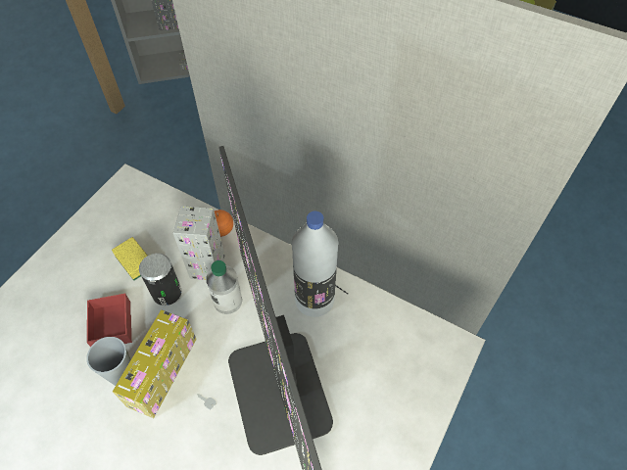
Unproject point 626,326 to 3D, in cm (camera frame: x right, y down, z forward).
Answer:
(121.4, 35.5, 215.4)

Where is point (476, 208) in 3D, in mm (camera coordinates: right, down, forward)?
(402, -66, 1369)

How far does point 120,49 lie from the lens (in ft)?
10.131

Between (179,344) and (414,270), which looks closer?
(179,344)

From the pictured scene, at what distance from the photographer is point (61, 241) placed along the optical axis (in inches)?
52.28

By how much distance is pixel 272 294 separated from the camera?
124.9cm

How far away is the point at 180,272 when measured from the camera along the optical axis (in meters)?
1.280

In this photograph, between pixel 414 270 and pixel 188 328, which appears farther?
pixel 414 270

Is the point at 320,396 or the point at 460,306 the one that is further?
the point at 460,306

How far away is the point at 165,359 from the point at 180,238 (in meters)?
0.242

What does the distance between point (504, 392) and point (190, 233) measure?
141.6 cm

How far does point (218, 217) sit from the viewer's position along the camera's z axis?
129.4 cm

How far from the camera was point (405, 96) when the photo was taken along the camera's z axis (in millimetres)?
1222

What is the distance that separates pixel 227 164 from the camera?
2.855 ft

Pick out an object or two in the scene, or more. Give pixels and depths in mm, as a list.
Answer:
- can (160,279): 1137 mm
- box (198,240): 1130 mm

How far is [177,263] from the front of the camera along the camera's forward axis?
1.293 metres

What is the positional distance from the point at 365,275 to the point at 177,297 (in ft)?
2.716

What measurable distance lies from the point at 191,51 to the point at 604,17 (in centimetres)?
271.0
